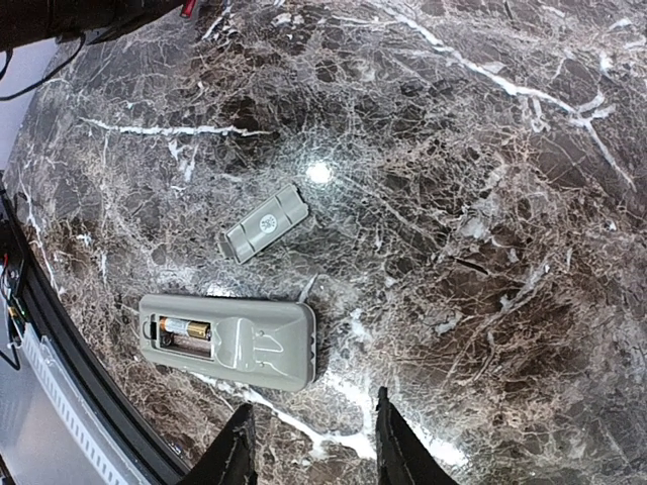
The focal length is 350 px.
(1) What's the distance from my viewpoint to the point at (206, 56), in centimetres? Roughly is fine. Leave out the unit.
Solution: 25
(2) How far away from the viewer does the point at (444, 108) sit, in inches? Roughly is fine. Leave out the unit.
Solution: 7
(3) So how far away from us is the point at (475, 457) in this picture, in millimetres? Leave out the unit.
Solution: 146
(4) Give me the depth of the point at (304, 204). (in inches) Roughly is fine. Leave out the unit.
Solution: 8
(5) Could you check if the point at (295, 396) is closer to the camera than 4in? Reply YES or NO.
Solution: NO.
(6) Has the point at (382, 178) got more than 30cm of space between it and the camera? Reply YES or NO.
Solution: NO.
